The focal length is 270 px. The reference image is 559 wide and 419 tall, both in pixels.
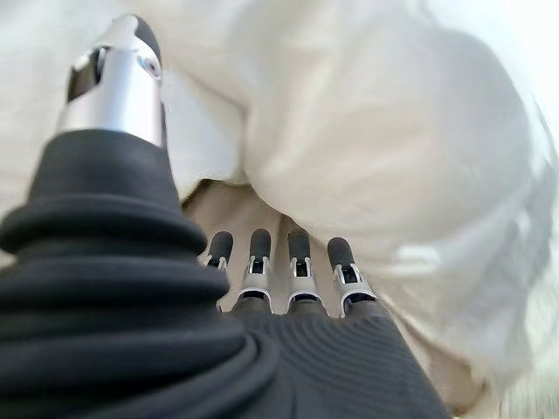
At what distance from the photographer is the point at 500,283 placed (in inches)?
9.47

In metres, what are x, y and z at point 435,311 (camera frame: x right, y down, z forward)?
(0.156, 0.107, 0.251)

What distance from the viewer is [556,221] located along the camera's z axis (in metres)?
0.239

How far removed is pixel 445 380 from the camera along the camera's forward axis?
0.846 ft

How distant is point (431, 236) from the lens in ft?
0.770

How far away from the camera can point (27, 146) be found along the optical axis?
0.333 m

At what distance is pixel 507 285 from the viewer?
239mm

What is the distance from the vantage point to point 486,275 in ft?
0.796

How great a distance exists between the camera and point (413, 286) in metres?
0.241

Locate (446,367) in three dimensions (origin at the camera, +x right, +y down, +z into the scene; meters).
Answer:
(0.169, 0.160, 0.255)

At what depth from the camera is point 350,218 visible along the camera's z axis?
0.245m

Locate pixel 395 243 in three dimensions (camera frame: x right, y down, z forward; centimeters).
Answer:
(11.7, 4.4, 24.1)
